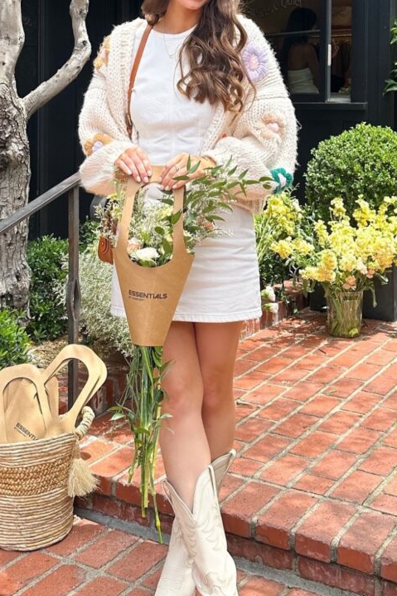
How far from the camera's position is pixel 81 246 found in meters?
5.09

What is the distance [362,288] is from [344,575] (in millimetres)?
2332

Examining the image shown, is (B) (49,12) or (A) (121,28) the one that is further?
(B) (49,12)

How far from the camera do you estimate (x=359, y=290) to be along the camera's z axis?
459 cm

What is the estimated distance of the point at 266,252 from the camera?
488cm

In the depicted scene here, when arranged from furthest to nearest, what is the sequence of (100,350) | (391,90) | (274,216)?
(391,90)
(274,216)
(100,350)

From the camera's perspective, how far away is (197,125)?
2183 mm

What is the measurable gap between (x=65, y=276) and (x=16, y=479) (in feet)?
6.34

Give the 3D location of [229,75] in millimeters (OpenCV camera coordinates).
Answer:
(82, -574, 2128)

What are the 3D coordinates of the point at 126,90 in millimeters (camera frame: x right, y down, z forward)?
(-197, -568, 2245)

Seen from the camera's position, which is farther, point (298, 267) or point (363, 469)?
point (298, 267)

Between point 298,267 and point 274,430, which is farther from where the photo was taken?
point 298,267

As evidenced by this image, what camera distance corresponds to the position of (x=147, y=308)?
2.04 meters

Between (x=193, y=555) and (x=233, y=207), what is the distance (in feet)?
2.95

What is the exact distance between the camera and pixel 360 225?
4.74m

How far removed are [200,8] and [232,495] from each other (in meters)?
1.52

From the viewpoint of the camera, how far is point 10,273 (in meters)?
4.03

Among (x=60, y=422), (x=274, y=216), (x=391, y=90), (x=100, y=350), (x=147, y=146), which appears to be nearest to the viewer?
(x=147, y=146)

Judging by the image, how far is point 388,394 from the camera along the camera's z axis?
3758 mm

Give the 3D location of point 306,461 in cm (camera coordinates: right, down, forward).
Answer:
(39, 58, 304)

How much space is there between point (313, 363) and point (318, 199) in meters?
1.38

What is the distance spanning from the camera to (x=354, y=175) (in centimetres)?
497

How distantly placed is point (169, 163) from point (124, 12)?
5293mm
